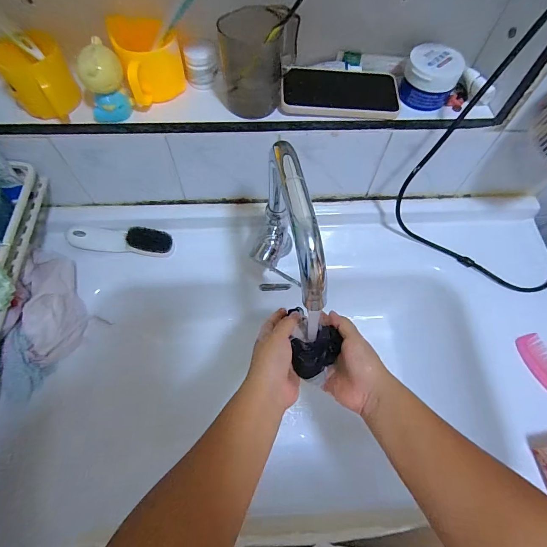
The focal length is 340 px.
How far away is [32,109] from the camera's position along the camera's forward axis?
0.397m

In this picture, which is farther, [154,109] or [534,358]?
[534,358]

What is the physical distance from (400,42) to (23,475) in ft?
2.470

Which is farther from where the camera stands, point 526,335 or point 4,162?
point 526,335

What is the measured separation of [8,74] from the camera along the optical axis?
1.209ft

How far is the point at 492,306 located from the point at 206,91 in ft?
1.700

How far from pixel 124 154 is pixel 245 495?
1.479 feet

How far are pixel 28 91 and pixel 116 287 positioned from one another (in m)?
0.274

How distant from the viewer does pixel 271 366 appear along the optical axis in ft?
1.156

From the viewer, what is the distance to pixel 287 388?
0.359 m

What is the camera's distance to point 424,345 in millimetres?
573

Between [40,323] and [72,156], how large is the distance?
0.762 feet

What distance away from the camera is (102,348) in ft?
1.699

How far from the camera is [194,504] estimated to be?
272 mm

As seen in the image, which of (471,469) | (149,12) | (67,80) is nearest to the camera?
(471,469)

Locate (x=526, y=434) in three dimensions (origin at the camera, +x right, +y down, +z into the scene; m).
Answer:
(0.330, 0.211, 0.446)

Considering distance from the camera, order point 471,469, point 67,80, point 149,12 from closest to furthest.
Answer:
point 471,469
point 67,80
point 149,12

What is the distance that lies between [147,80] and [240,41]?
4.71 inches

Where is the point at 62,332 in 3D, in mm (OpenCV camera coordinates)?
(-285, 80, 454)

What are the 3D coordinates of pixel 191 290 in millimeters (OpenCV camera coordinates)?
(-142, 28, 579)

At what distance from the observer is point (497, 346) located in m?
0.497

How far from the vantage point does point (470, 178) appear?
21.32 inches

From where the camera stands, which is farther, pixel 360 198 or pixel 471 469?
pixel 360 198
